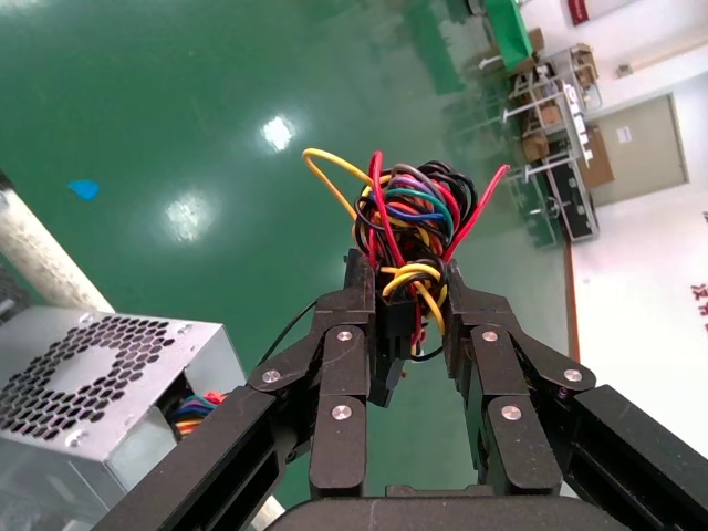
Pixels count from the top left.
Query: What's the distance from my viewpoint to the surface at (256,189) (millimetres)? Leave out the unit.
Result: 1995
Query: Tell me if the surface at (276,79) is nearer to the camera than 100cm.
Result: No.
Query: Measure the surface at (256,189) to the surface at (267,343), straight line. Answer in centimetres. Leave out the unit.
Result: 62.7
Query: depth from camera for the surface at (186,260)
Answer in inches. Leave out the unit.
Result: 63.7
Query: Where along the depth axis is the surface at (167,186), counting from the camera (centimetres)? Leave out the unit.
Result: 161.9
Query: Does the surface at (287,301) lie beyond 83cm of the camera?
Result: Yes.
